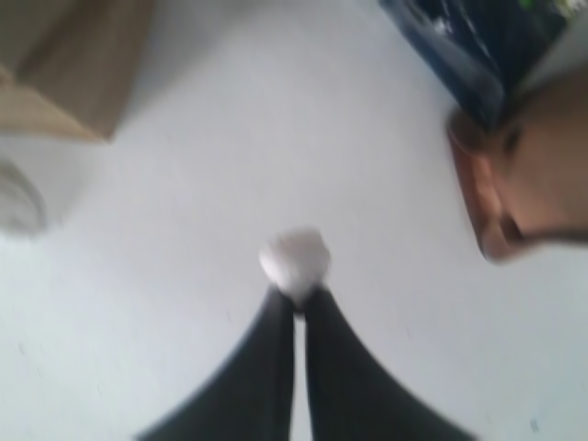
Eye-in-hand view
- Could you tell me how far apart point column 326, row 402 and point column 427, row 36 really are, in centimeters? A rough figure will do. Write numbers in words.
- eighteen centimetres
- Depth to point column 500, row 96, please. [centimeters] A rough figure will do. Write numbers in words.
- twenty-one centimetres
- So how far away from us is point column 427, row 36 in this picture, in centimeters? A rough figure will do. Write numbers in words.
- twenty centimetres
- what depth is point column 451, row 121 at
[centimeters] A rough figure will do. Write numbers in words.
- twenty-two centimetres
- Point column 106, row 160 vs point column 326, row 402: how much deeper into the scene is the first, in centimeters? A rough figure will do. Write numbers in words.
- ten centimetres
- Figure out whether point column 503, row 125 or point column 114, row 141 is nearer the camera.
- point column 114, row 141
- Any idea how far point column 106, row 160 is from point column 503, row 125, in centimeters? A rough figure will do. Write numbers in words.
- seventeen centimetres
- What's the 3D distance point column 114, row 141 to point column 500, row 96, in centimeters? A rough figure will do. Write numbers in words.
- seventeen centimetres
